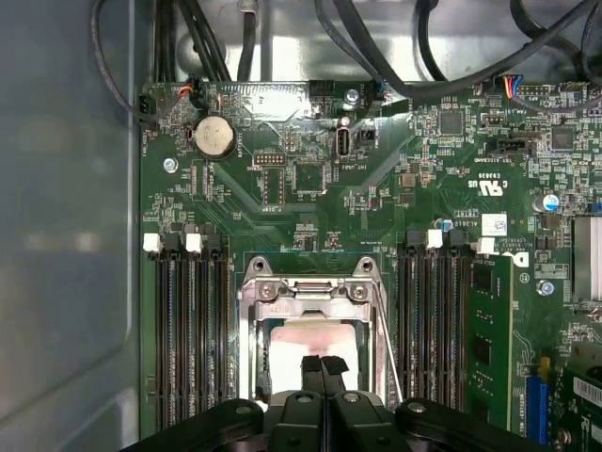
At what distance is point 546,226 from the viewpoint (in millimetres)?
189

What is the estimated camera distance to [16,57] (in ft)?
0.38

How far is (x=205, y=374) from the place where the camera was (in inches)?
7.57

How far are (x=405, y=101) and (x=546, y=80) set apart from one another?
0.277 ft

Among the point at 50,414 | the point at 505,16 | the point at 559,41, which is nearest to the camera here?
the point at 50,414

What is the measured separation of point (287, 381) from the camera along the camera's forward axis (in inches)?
7.15

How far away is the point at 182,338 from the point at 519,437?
15.1cm

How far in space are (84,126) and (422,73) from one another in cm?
17.1

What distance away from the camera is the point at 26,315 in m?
0.12

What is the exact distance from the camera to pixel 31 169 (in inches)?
4.76

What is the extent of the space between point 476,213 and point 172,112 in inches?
6.57

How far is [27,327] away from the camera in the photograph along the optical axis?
11.9 cm

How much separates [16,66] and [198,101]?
81 millimetres

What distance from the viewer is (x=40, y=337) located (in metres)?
0.12

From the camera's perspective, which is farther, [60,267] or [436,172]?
[436,172]

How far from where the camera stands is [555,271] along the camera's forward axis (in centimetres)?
19.2

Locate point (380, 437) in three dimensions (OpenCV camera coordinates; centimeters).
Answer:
(2.0, 5.0, 8.9)

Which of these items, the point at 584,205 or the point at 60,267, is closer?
the point at 60,267

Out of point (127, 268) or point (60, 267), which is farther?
point (127, 268)

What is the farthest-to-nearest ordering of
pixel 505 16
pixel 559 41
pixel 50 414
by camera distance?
pixel 505 16 → pixel 559 41 → pixel 50 414

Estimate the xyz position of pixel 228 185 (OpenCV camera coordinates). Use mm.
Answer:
(-37, -23, 194)

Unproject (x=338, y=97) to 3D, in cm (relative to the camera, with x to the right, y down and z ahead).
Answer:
(2.1, -6.9, 19.4)

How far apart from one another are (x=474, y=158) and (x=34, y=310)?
7.97 inches
